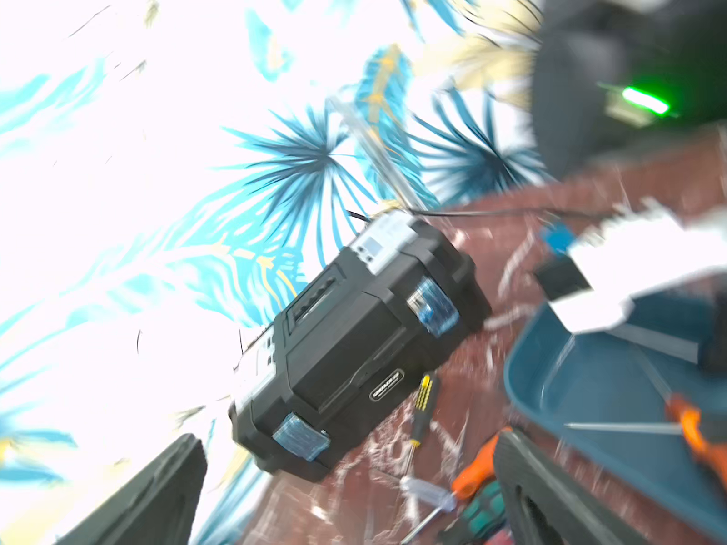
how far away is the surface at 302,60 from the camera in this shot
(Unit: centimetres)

72.3cm.

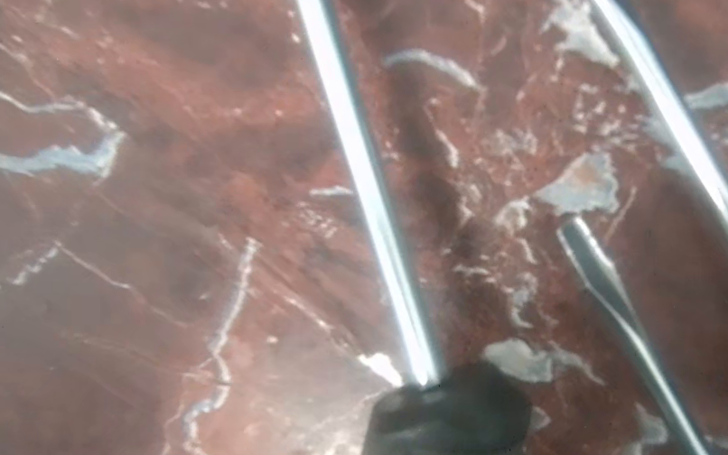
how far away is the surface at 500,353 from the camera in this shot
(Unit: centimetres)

10.9cm.

